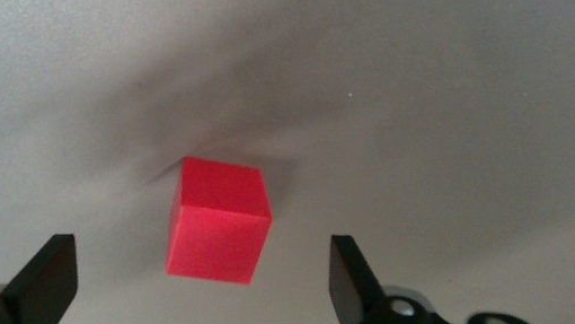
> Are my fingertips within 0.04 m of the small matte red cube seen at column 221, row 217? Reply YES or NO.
YES
